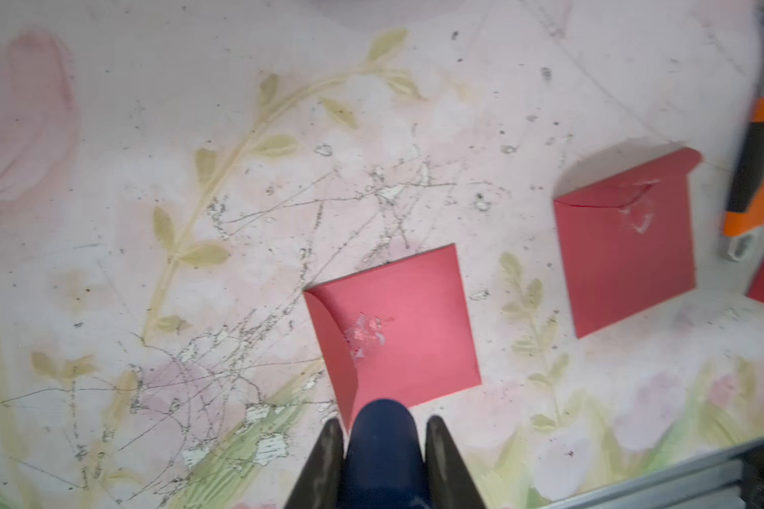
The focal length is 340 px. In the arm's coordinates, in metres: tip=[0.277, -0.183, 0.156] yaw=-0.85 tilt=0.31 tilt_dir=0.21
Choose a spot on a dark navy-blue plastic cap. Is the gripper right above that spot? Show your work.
Dark navy-blue plastic cap: pixel (380, 475)
Where the gripper would land: (384, 437)
Error right in the image ~ -0.003 m
Error up in the image ~ 0.007 m, after correcting for the viewing angle (in raw pixels, the point is below the landing spot)
Image right, in the arm's axes = (cos(yaw), sin(yaw)) = (cos(-0.85), sin(-0.85)) = (0.660, -0.751)
Image up, in the arm's axes = (-sin(yaw), cos(yaw)) = (0.751, 0.660)
Move = error right * image right + error up * image up = -0.003 * (0.660, -0.751) + 0.007 * (0.751, 0.660) = (0.003, 0.007) m
Target = tip + move = (0.277, -0.183) + (0.003, 0.007) = (0.280, -0.176) m
Distance to move = sqrt(0.003**2 + 0.007**2) = 0.008 m
Lined up (within 0.02 m)? 0.008 < 0.02, so yes
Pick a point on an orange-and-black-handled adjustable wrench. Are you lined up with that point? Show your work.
Orange-and-black-handled adjustable wrench: pixel (757, 169)
Where the gripper would land: (384, 437)
Error right in the image ~ 0.297 m
Error up in the image ~ 0.068 m
Image right, in the arm's axes = (cos(yaw), sin(yaw)) = (cos(-0.85), sin(-0.85)) = (0.660, -0.751)
Image up, in the arm's axes = (-sin(yaw), cos(yaw)) = (0.751, 0.660)
Move = error right * image right + error up * image up = 0.297 * (0.660, -0.751) + 0.068 * (0.751, 0.660) = (0.247, -0.178) m
Target = tip + move = (0.277, -0.183) + (0.247, -0.178) = (0.524, -0.361) m
Distance to move = sqrt(0.247**2 + (-0.178)**2) = 0.304 m
Lined up (within 0.02 m)? 0.304 >= 0.02, so no
